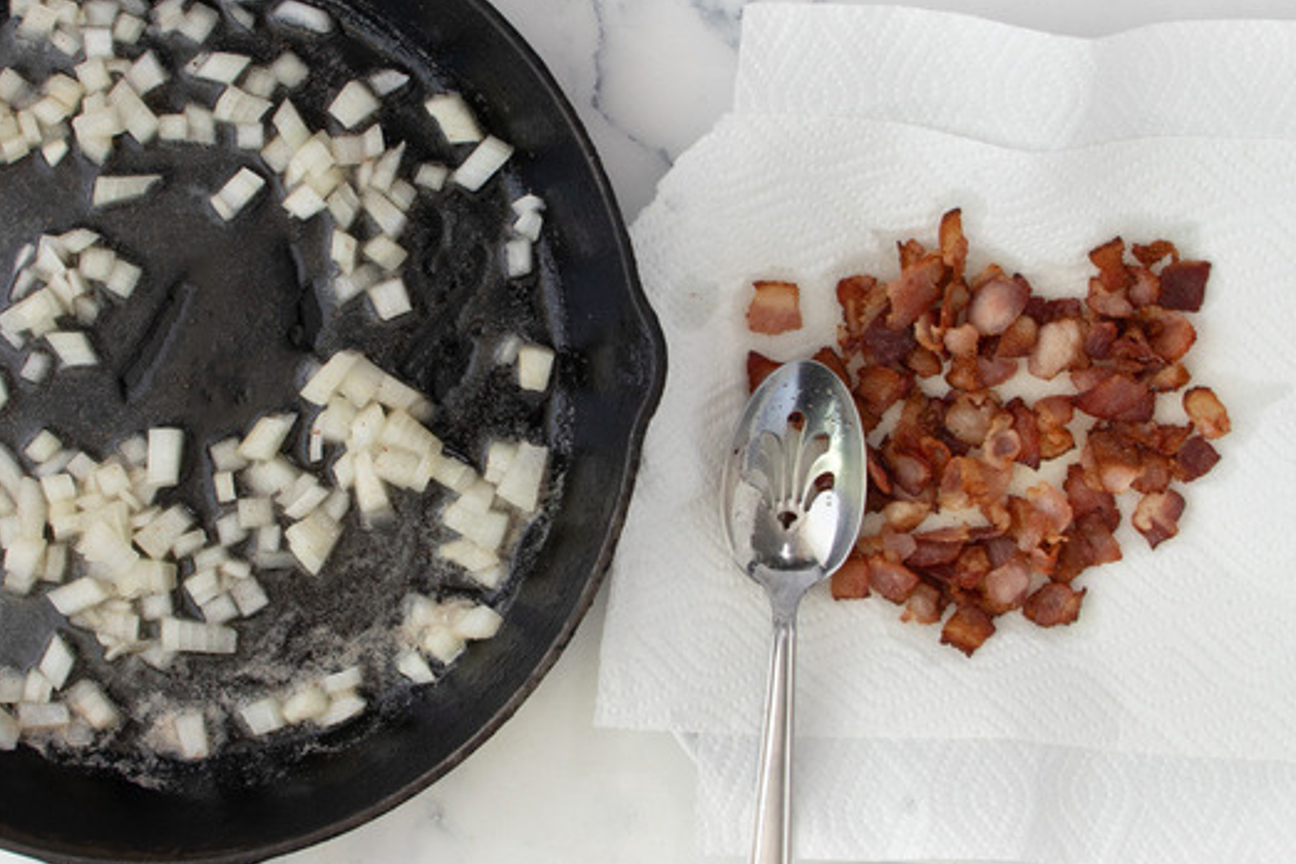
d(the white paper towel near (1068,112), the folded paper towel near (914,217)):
6.1 cm
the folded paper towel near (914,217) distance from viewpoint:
63.3 cm
